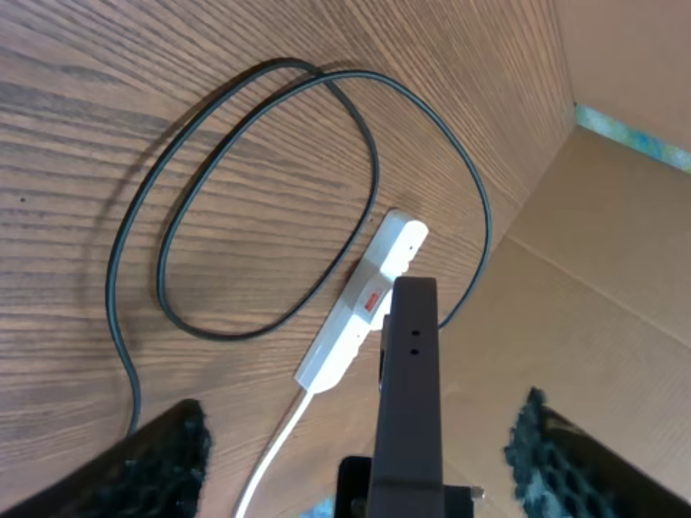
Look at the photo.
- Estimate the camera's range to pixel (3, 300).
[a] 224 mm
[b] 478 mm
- a
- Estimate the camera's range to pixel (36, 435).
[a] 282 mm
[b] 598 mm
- a
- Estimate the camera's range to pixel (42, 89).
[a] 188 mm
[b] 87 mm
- a
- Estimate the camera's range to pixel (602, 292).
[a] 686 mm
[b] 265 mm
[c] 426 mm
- a
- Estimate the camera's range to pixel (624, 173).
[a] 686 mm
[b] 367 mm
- a
